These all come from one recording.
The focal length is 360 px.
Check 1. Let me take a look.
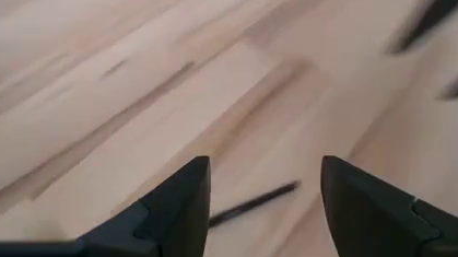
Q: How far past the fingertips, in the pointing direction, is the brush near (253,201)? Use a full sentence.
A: Only counting the approach direction, the brush near (253,201) is forward of the fingertip plane by 11.0 centimetres.
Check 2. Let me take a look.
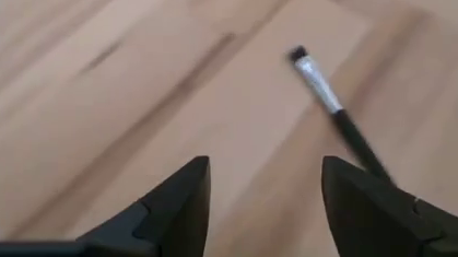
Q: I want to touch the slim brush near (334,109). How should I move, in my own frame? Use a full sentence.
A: Getting the fingertips onto the slim brush near (334,109) requires moving 3.4 centimetres to the right, 0.2 centimetres up and 5.5 centimetres forward.
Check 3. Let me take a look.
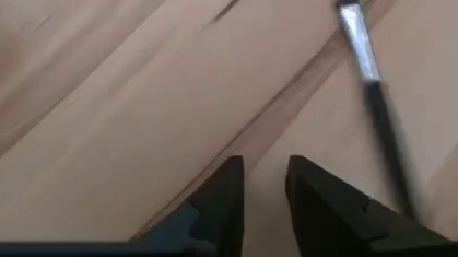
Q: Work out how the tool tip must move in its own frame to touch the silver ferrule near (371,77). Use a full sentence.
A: In gripper coordinates, the offset from the fingertips to the silver ferrule near (371,77) is 3.5 centimetres to the right, 2.6 centimetres up and 1.9 centimetres forward.
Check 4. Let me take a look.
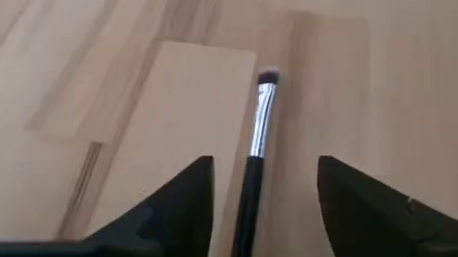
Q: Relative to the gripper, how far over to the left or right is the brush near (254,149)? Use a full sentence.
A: The sideways correction needed to align the end effector with the brush near (254,149) is 0.3 centimetres to the left.
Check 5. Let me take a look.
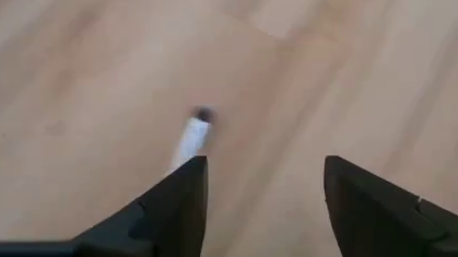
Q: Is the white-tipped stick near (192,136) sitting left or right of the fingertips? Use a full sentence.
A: From the hand's current position, the white-tipped stick near (192,136) is to the left.
